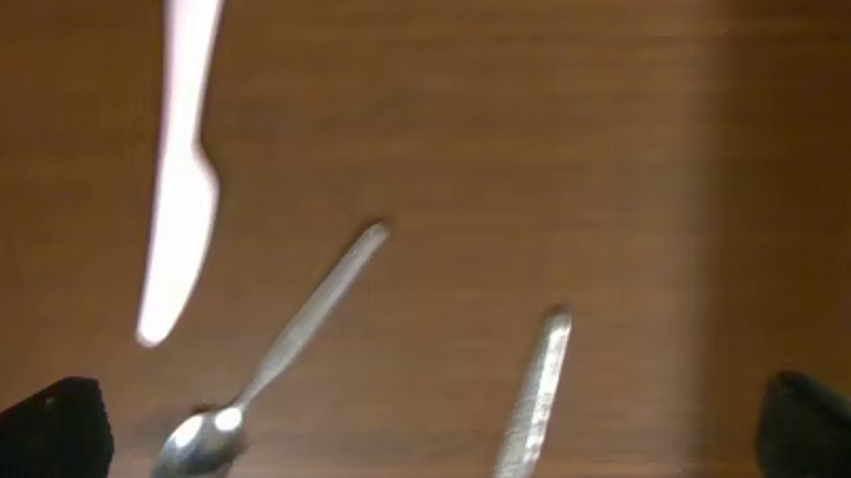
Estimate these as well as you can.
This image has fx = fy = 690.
Is the utensil handle at (x=324, y=297) right of the gripper or left of it? Answer: Left
The spoon at (x=204, y=445) - up or down from the gripper's centerline in the wrist image? Answer: Down
is the spoon at (x=204, y=445) on the gripper's right side Answer: No
